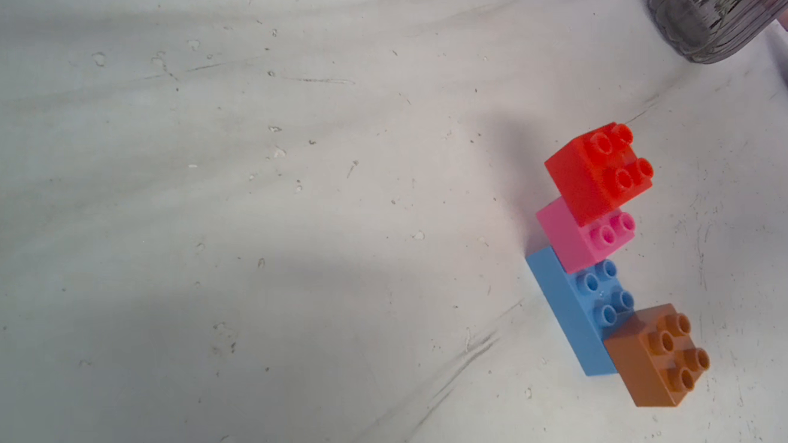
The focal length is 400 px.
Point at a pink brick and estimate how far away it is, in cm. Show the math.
Pixel: (583, 246)
Edge pixels: (551, 244), (619, 209)
Size in pixels = sqrt((619 - 551)^2 + (244 - 209)^2) = 76 px
Real size ≈ 3.4 cm
Distance from the camera = focal length * real size / size in pixels = 400 * 3.4 / 76 = 17.9 cm
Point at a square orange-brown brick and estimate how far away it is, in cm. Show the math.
Pixel: (659, 361)
Edge pixels: (621, 377), (691, 339)
Size in pixels = sqrt((691 - 621)^2 + (377 - 339)^2) = 80 px
Real size ≈ 3.7 cm
Distance from the camera = focal length * real size / size in pixels = 400 * 3.7 / 80 = 18.5 cm
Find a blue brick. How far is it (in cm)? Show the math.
Pixel: (591, 303)
Edge pixels: (558, 321), (622, 288)
Size in pixels = sqrt((622 - 558)^2 + (321 - 288)^2) = 72 px
Real size ≈ 3.6 cm
Distance from the camera = focal length * real size / size in pixels = 400 * 3.6 / 72 = 20.0 cm
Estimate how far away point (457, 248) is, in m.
0.19
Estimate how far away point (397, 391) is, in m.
0.16
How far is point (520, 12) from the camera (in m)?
0.27
